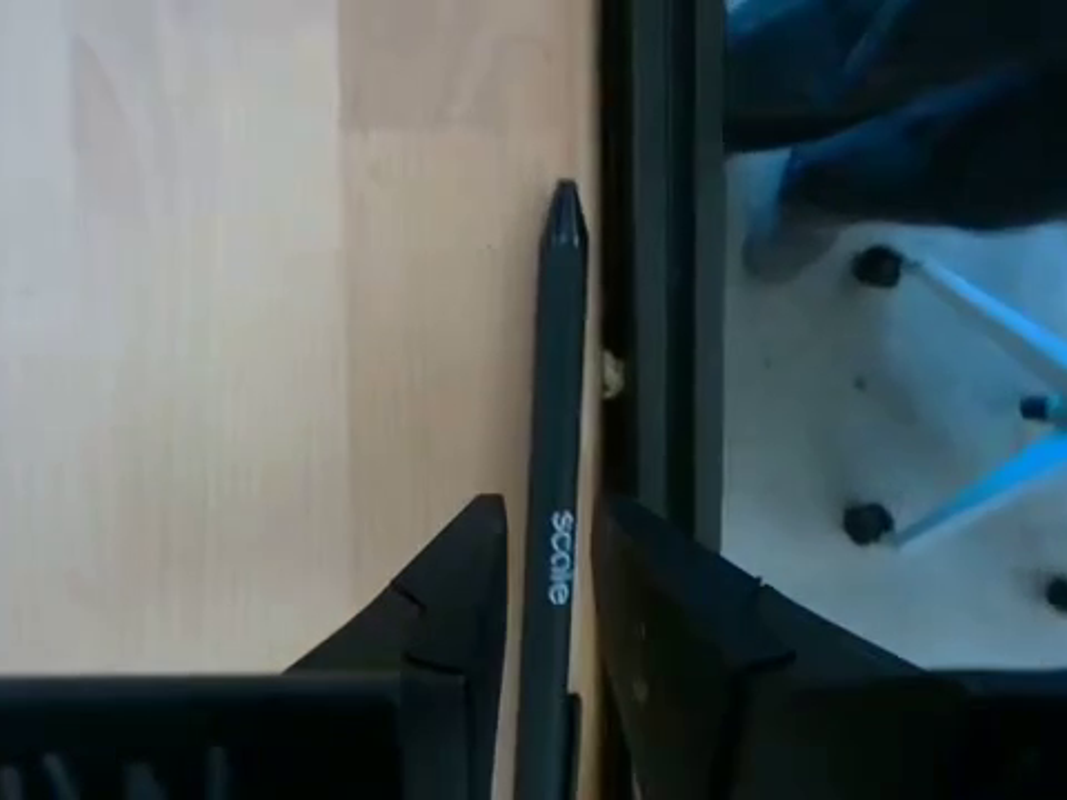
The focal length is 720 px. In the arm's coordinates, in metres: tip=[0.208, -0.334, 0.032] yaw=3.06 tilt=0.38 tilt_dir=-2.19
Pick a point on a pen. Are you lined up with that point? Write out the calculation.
Pen: at (554, 478)
Where the gripper would land: (492, 497)
Error right in the image ≈ 0.010 m
Error up in the image ≈ 0.005 m
Image right, in the arm's axes = (cos(yaw), sin(yaw)) = (cos(3.06), sin(3.06)) = (-0.997, 0.082)
Image up, in the arm's axes = (-sin(yaw), cos(yaw)) = (-0.082, -0.997)
Move = error right · image right + error up · image up = 0.010 · (-0.997, 0.082) + 0.005 · (-0.082, -0.997) = (-0.010, -0.004) m
New position = tip + move = (0.208, -0.334) + (-0.010, -0.004) = (0.198, -0.338) m
Distance to move = √((-0.010)² + (-0.004)²) = 0.011 m
Lined up (within 0.02 m)? 0.011 < 0.02, so yes
